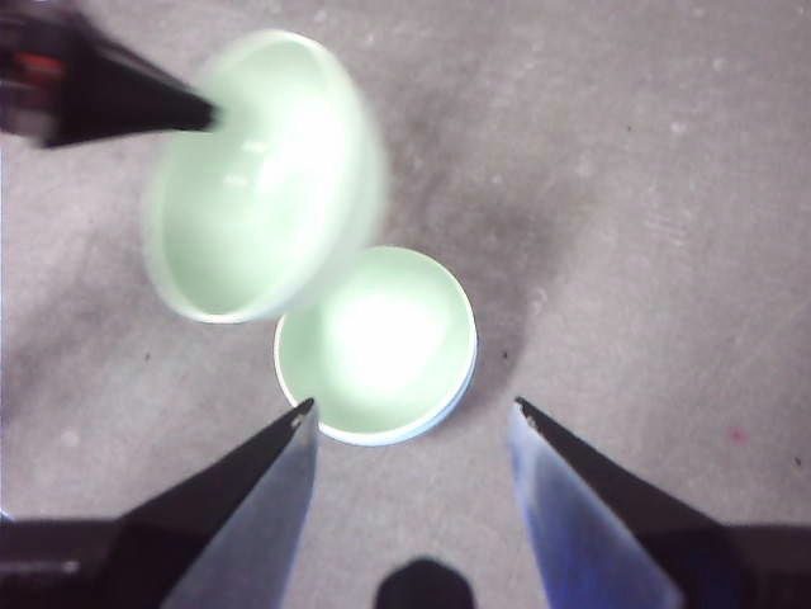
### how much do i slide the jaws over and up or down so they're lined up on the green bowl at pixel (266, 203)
left: 8.8 cm, up: 0.4 cm

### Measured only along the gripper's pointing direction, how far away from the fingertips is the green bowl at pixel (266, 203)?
22.4 cm

